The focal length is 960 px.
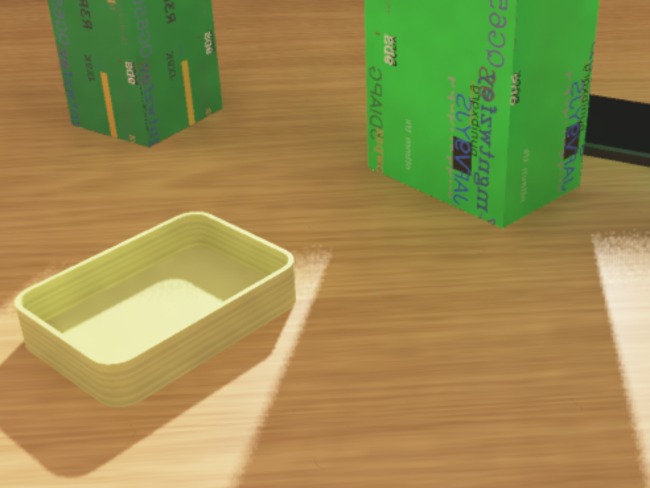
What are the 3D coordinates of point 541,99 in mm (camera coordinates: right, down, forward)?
(104, -69, 458)

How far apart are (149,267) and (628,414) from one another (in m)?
0.226

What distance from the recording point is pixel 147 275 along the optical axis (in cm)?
45.0

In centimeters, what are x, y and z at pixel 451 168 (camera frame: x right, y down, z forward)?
(6.5, -3.9, 49.0)

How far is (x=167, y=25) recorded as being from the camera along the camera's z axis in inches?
22.14

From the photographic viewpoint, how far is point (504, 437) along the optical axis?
350mm

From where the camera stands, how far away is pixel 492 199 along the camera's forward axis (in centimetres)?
47.5

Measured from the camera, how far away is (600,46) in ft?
2.286

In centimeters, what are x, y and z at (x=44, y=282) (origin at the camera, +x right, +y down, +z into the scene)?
(-12.0, 1.6, 41.5)

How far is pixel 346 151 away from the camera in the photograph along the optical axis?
563mm

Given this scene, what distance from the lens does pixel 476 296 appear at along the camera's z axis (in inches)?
16.86

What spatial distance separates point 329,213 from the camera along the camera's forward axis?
1.639ft

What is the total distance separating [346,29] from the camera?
0.752 m
